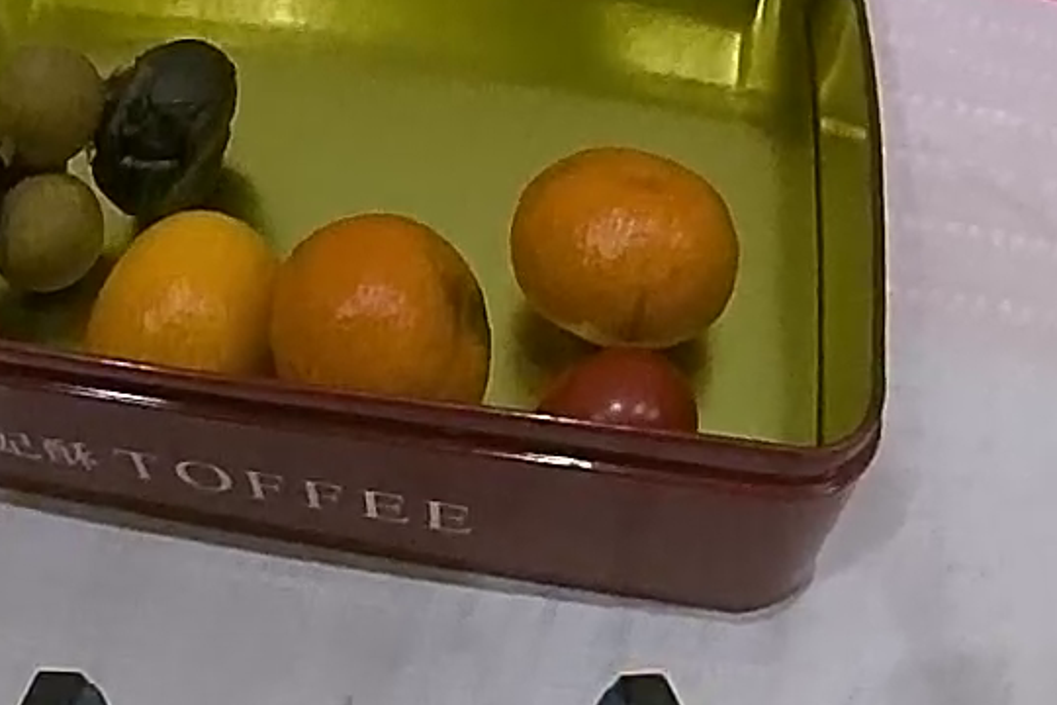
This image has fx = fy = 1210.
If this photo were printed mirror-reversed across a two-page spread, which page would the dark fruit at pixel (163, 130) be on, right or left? right
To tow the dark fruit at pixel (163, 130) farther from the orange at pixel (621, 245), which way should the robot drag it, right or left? left
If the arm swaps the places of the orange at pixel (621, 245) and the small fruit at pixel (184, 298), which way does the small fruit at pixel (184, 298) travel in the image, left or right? right
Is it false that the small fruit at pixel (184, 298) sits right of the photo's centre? yes
